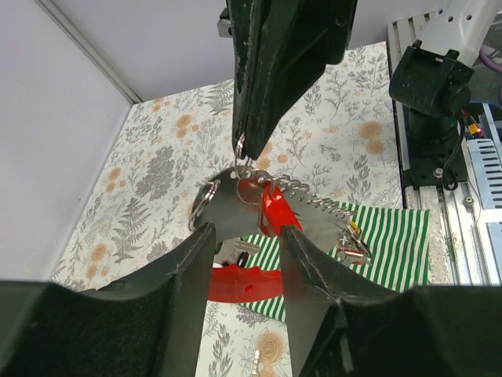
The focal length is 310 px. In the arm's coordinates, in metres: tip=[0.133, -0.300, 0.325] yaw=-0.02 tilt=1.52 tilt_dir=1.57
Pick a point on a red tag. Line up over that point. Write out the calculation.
Red tag: at (278, 212)
Spot straight below the gripper: (340, 343)
Gap right in the picture: about 0.013 m, after correcting for the viewing angle (in raw pixels, the point is left of the landing spot)
Gap up in the picture: about 0.016 m
Picture right, in the arm's axes = (cos(yaw), sin(yaw)) = (cos(-0.02), sin(-0.02)) = (1.000, -0.020)
Picture up, in the arm's axes = (-sin(yaw), cos(yaw)) = (0.020, 1.000)
Move = gap right * picture right + gap up * picture up = 0.013 * (1.000, -0.020) + 0.016 * (0.020, 1.000) = (0.013, 0.016) m
Goal = tip + move = (0.133, -0.300) + (0.013, 0.016) = (0.146, -0.284) m
Distance to move = sqrt(0.013^2 + 0.016^2) = 0.021 m
Lined up to begin with (within 0.02 m)? 0.021 >= 0.02, so no
